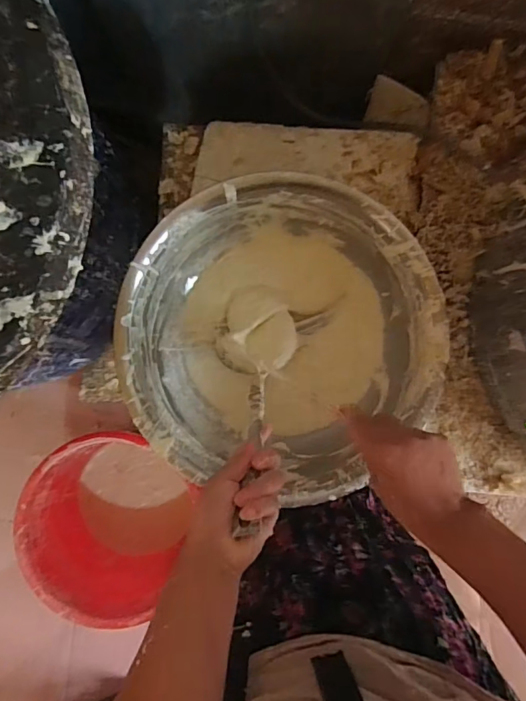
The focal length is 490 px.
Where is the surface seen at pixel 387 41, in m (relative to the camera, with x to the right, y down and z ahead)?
(0.182, -0.452, 0.710)

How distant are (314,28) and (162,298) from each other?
17.99 inches

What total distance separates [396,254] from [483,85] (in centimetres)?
30.7

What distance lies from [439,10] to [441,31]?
4.4cm

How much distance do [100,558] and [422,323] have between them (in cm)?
101.2

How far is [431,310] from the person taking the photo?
0.590 meters

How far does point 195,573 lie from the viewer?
1.355 feet

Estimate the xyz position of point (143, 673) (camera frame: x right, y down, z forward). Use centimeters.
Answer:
(-9.0, 24.2, 36.3)

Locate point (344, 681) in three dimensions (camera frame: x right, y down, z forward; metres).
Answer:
(0.072, 0.296, 0.433)

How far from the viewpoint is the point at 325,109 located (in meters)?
0.878

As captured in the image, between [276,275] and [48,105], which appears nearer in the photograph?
[48,105]

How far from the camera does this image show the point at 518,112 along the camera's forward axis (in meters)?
0.686

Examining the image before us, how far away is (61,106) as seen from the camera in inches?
18.52

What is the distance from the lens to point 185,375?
685mm

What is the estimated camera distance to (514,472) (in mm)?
700

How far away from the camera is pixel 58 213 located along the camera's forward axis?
1.543 feet

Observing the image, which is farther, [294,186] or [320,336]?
[320,336]

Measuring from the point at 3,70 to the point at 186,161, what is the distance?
27.9cm

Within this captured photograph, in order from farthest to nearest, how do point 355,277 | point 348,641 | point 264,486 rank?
point 355,277
point 348,641
point 264,486

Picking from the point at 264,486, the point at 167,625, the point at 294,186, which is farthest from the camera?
the point at 294,186

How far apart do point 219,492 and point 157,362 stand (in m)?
0.254

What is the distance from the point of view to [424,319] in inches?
23.71
